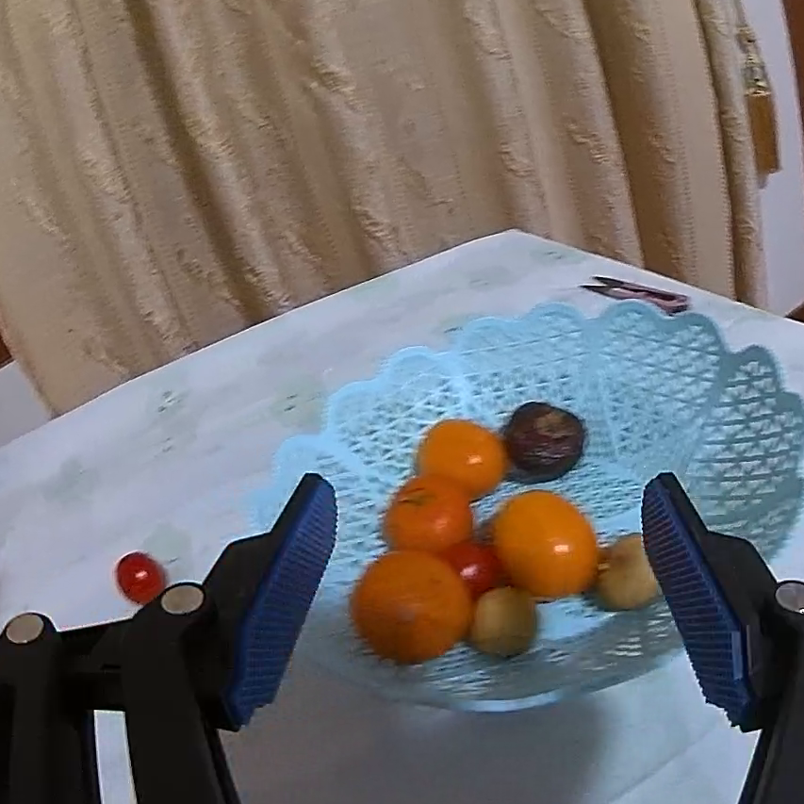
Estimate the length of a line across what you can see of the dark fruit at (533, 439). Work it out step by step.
Real size ≈ 3.7 cm
Opposite edges: (504, 429), (580, 457)
Size in the image = √((580 − 504)² + (457 − 429)²) = 81 px
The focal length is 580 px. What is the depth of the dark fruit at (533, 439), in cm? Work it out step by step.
Distance from the camera = focal length × real size / size in the image = 580 × 3.7 / 81 = 26.5 cm
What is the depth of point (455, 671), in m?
0.164
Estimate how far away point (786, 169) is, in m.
1.226
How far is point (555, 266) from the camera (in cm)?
49.4
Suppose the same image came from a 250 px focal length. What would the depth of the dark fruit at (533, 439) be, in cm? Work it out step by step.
Distance from the camera = focal length × real size / size in the image = 250 × 3.7 / 81 = 11.4 cm
